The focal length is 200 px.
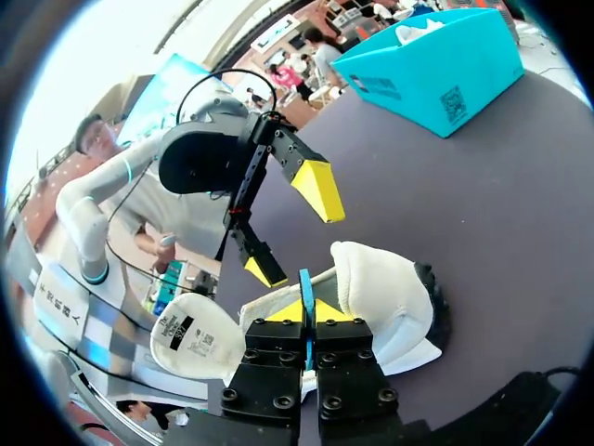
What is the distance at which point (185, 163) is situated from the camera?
0.139m

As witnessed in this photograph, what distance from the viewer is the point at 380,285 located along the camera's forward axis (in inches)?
3.54

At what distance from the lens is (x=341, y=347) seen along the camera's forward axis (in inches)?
2.82

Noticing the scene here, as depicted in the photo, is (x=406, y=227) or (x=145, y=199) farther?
(x=145, y=199)

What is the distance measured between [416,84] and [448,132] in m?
0.081

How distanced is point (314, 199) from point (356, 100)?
1.758 feet

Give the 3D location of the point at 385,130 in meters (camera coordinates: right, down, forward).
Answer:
(0.142, -0.184, 0.315)

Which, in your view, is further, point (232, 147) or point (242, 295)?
point (242, 295)

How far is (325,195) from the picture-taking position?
11.7 cm

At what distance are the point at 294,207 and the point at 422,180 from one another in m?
0.267

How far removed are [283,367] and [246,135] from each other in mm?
163

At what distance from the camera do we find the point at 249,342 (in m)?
0.072

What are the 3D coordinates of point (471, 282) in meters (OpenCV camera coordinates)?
(0.139, 0.047, 0.120)

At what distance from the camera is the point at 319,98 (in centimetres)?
270.2

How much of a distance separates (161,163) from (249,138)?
0.261ft

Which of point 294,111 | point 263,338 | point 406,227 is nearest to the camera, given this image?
point 263,338

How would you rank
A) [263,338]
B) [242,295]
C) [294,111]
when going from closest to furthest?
[263,338] < [242,295] < [294,111]

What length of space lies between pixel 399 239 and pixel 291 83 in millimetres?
4767

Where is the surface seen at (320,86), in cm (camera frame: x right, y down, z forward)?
(20.8, -273.2, 305.9)

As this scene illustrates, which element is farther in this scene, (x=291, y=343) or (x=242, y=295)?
(x=242, y=295)

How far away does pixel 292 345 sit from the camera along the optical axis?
2.85 inches

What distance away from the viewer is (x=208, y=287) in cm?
181.5

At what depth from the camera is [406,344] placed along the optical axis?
9.5cm
